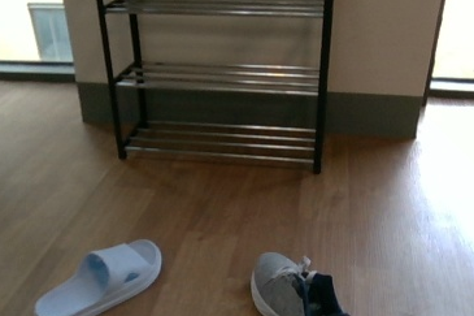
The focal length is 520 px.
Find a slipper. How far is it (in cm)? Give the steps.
Position in the image: (111, 275)
Endpoints: (35, 314), (159, 250)
Apparent size = sqrt((159 - 35)**2 + (314 - 250)**2) = 140 px
True size ~ 23.1 cm
Depth = focal length * true size / apparent size = 520 * 23.1 / 140 = 85.8 cm
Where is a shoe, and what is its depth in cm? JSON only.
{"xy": [292, 294], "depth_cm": 74.4}
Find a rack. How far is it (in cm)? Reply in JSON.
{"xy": [295, 144], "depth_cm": 141.3}
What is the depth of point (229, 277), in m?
0.935
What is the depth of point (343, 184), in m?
1.240
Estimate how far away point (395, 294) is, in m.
0.890
